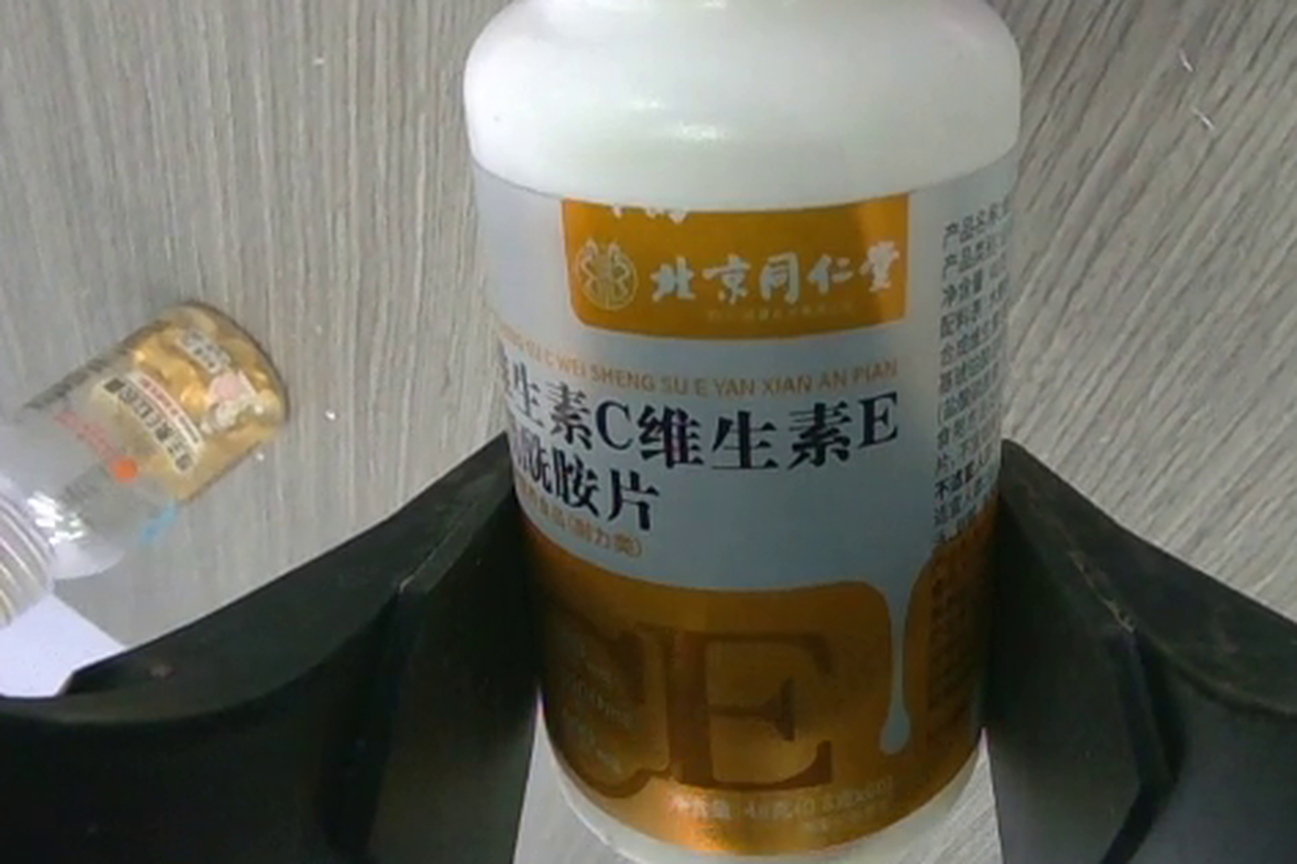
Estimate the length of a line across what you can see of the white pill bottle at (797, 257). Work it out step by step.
Actual size ≈ 4.4 cm
Endpoints: (487, 275), (1004, 245)
Size in the image = √((1004 - 487)² + (275 - 245)²) = 518 px
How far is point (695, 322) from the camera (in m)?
0.092
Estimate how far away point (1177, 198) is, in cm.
19.5
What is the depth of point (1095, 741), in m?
0.087
